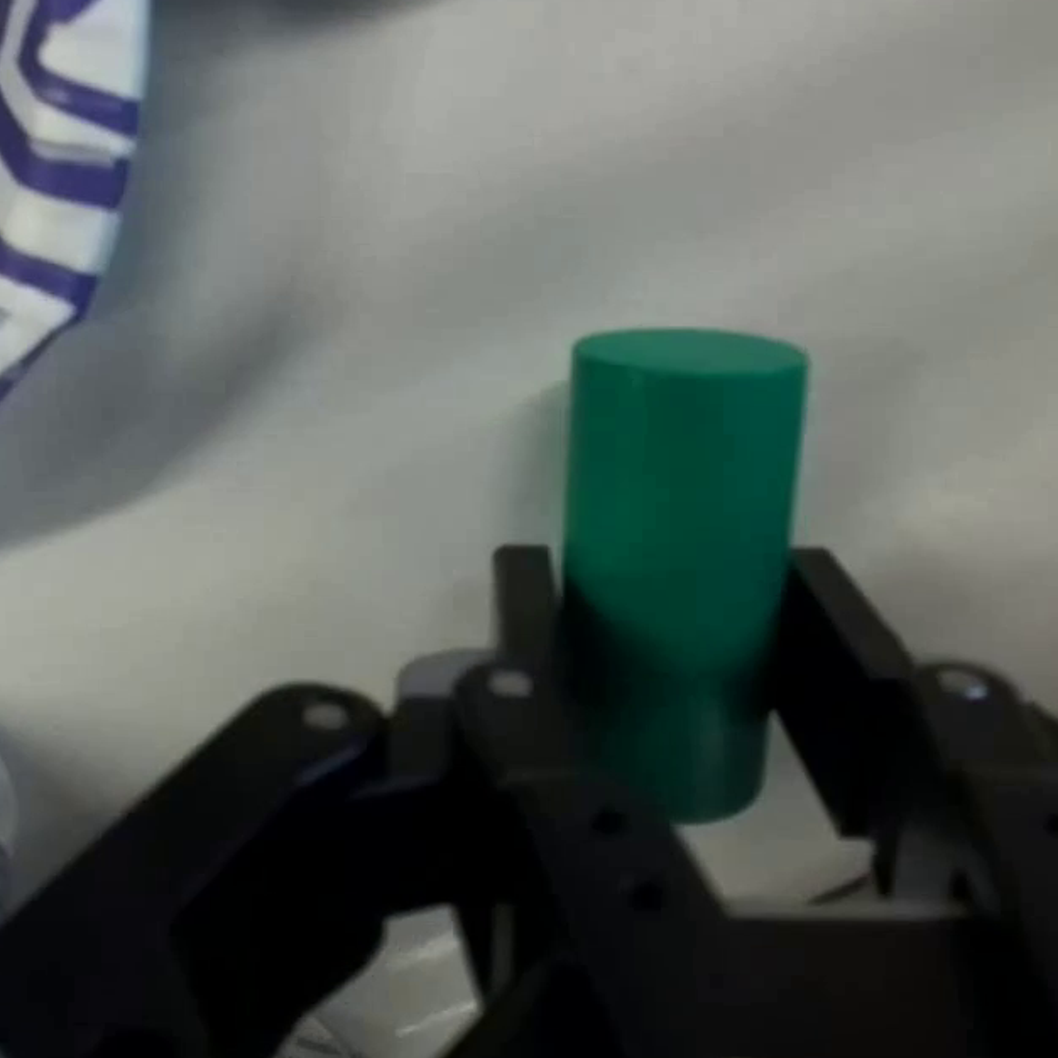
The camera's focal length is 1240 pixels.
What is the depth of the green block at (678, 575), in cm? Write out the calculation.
True size ≈ 2.8 cm
Edges: (561, 569), (784, 582)
Size in the image = √((784 − 561)² + (582 − 569)²) = 223 px
Depth = focal length × true size / size in the image = 1240 × 2.8 / 223 = 15.6 cm
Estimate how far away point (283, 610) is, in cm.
20.1
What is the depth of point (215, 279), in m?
0.174
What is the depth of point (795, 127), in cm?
17.1
